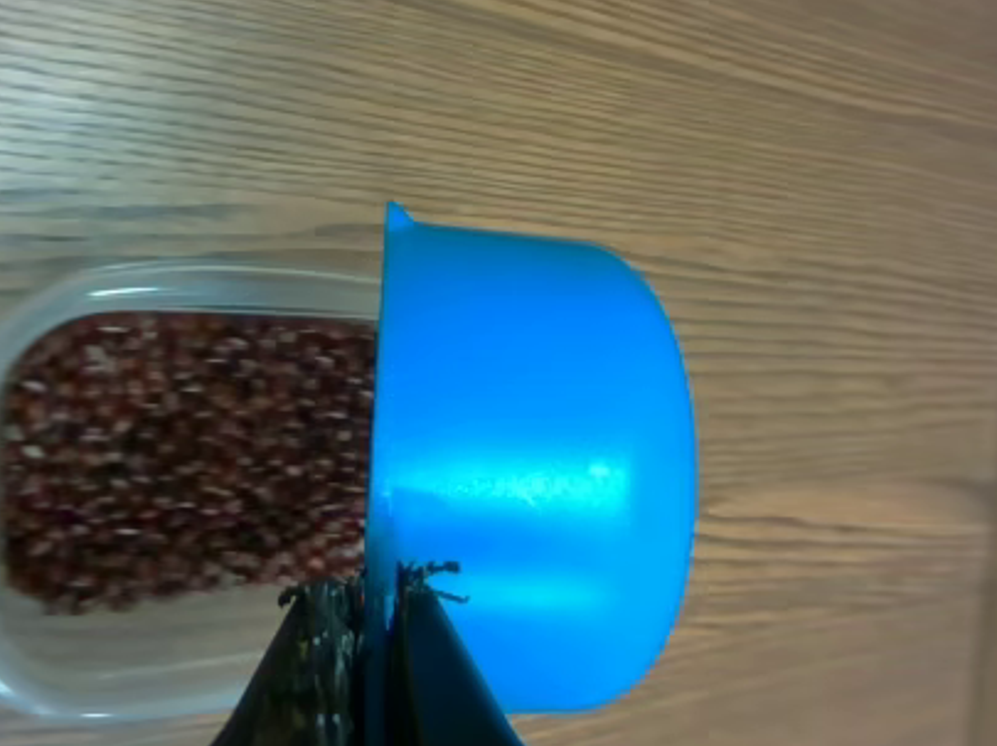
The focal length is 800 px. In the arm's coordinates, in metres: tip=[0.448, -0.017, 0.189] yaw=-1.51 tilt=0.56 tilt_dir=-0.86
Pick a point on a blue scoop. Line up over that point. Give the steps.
Blue scoop: pixel (532, 419)
Where the gripper would land: (153, 399)
Gap right in the picture: about 0.020 m
Gap up in the picture: about 0.023 m (measured parallel to the ground, though from here the point appears below the landing spot)
Picture right, in the arm's axes = (cos(yaw), sin(yaw)) = (cos(-1.51), sin(-1.51)) = (0.061, -0.998)
Picture up, in the arm's axes = (-sin(yaw), cos(yaw)) = (0.998, 0.061)
Move = gap right * picture right + gap up * picture up = 0.020 * (0.061, -0.998) + 0.023 * (0.998, 0.061) = (0.024, -0.019) m
Goal = tip + move = (0.448, -0.017) + (0.024, -0.019) = (0.472, -0.036) m
Distance to move = sqrt(0.024^2 + (-0.019)^2) = 0.031 m
Lined up to begin with (within 0.02 m)? 0.031 >= 0.02, so no
